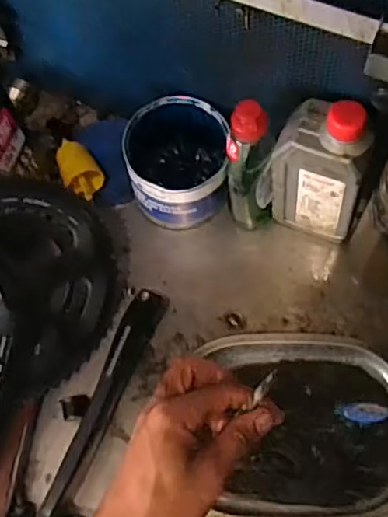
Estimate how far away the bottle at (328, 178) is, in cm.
53.9
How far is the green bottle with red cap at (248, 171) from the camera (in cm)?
56.6
